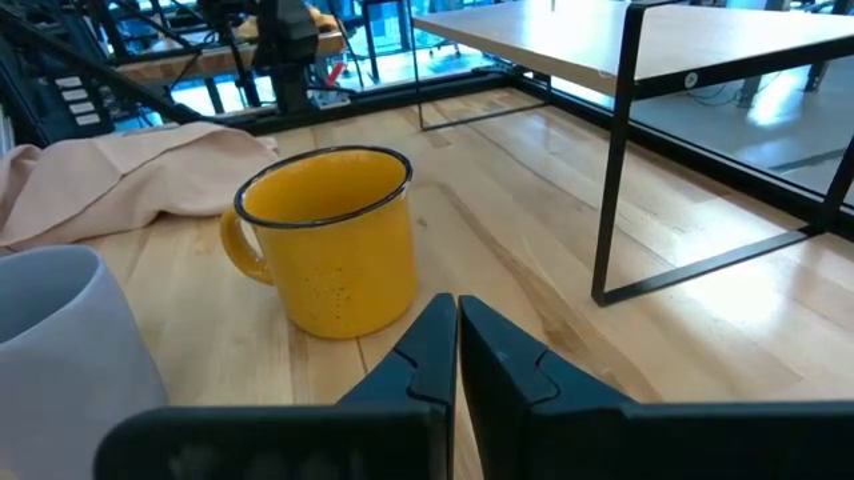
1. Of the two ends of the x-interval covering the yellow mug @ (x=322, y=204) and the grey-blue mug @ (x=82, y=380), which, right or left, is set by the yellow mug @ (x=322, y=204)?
right
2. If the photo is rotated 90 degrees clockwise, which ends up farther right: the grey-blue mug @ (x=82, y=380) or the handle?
the handle
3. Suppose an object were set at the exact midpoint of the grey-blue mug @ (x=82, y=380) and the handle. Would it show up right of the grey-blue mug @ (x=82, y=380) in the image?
yes
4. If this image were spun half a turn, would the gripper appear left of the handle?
yes
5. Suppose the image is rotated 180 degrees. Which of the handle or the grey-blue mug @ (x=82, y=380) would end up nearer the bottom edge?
the handle
